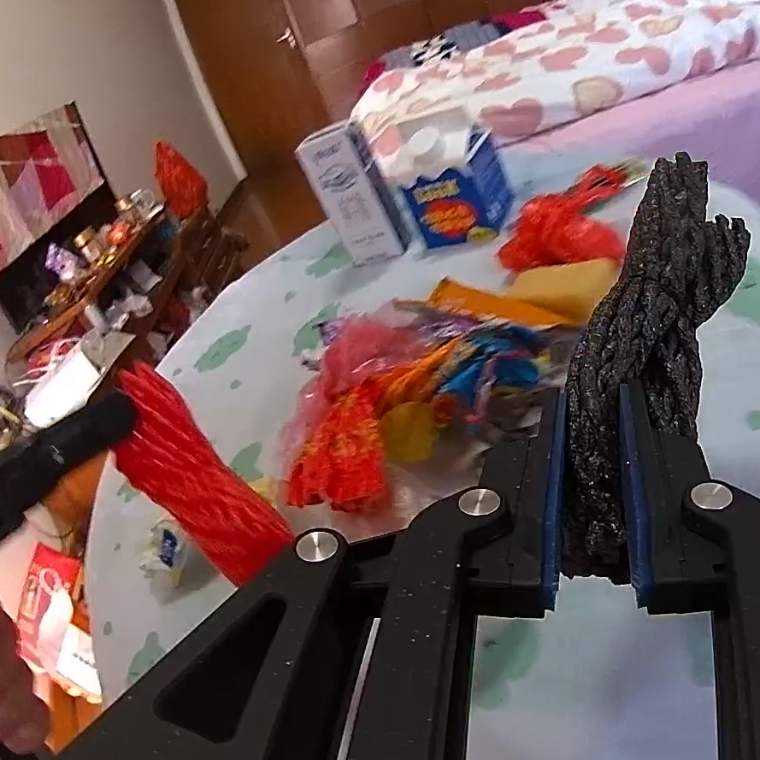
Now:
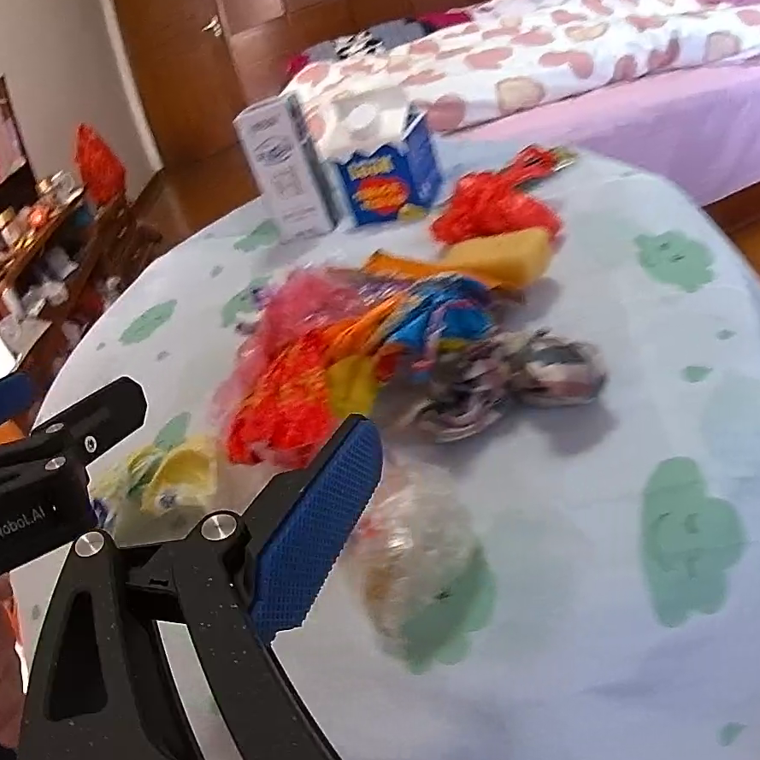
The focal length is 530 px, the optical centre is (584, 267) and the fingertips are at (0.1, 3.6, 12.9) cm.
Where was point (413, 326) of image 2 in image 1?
[465, 376]
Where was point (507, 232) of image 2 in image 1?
[572, 261]
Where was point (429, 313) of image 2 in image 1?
[481, 364]
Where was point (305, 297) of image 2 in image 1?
[363, 341]
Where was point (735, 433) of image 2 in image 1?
out of view
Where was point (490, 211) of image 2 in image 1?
[555, 238]
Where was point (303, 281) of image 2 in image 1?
[361, 326]
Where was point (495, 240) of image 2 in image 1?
[560, 270]
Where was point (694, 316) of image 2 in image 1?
out of view
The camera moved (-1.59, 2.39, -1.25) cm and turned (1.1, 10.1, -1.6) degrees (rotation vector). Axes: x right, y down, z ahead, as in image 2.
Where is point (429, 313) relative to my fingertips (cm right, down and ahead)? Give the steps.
Match in image 1: (481, 364)
Lens distortion: small
With the camera's turn undone = (481, 364) rotated by (-1.1, -10.1, 1.6) degrees = (376, 376)
Shift in y = 376 − 313 = 63 px
Pixels from centre = 376 − 267 = 109 px
Depth = (focal length × move down − pixels from centre × move ahead) ÷ shift = (530 × 2.39 − 109 × (-1.25)) ÷ 63 = (1266.7 − (-136.25)) ÷ 63 = 1402.95 ÷ 63 = 22.3 cm
Right of the camera ≈ -6.8 cm
Down from the camera ≈ 2.0 cm
Offset = (right, down, depth) − fingertips = (-6.8, 2.0, 22.3) − (0.1, 3.6, 12.9) = (-6.9, -1.6, 9.4) cm
Is that point where the fingertips would close? no
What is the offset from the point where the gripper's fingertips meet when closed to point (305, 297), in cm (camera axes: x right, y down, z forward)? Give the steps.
Match in image 1: (363, 341)
Lens distortion: too large to triangulate
Estimated depth ≈ 23.5 cm
Right of the camera ≈ -13.7 cm
Down from the camera ≈ 1.4 cm
Offset = (right, down, depth) − fingertips = (-13.7, 1.4, 23.5) − (0.1, 3.6, 12.9) = (-13.8, -2.2, 10.6) cm
Is that point where the fingertips would close? no
